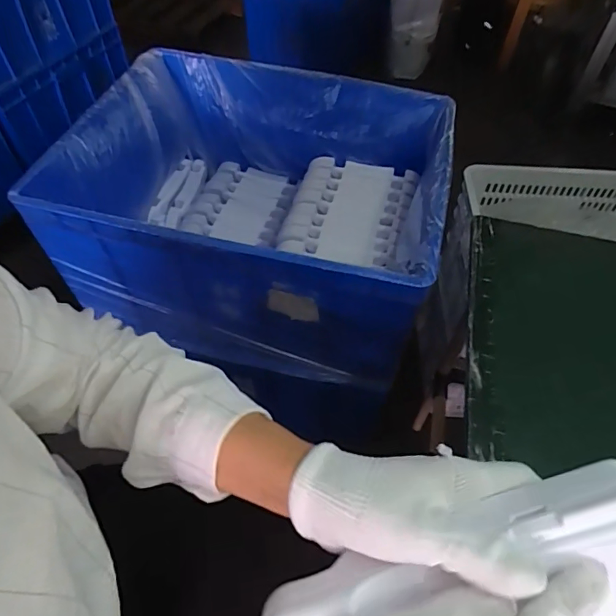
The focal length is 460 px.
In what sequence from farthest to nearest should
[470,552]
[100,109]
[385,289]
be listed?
[100,109] → [385,289] → [470,552]

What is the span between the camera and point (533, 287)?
66.8cm

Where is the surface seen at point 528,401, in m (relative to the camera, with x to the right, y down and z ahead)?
(0.272, 0.114, 0.568)

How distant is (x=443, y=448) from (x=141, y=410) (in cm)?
18.9

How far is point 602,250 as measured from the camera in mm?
691

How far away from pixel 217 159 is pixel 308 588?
1.18m

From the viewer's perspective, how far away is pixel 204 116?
3.835ft

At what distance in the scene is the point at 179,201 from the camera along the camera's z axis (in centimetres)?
118.9

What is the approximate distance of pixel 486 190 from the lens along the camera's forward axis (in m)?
1.12

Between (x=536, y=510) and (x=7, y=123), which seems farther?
(x=7, y=123)

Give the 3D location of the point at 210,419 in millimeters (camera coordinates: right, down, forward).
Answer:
(-59, 67, 286)

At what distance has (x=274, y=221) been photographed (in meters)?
1.15

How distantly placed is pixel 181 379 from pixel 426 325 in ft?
4.12

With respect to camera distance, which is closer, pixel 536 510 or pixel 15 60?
pixel 536 510

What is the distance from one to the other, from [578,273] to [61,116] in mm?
1644

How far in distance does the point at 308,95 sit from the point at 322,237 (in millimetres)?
358

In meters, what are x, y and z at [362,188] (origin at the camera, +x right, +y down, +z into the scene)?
(0.125, -0.273, 1.041)

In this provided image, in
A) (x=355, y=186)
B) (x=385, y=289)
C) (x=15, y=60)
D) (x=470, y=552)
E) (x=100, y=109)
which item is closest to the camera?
(x=470, y=552)

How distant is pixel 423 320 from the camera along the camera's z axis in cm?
148.4

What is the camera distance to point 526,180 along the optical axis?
3.607 feet

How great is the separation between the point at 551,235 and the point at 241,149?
2.655 feet

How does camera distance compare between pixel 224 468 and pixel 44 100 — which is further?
pixel 44 100

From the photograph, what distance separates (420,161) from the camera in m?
1.05
